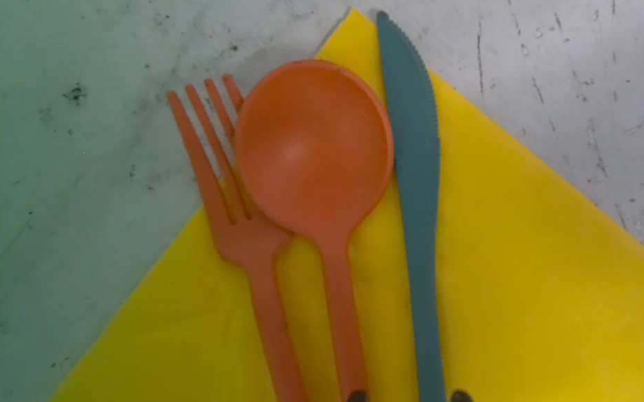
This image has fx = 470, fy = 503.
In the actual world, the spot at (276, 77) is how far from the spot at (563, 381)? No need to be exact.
11 centimeters.
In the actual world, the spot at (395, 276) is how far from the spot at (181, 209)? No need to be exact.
6 centimeters.
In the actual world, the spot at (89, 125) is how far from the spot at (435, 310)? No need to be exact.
11 centimeters.
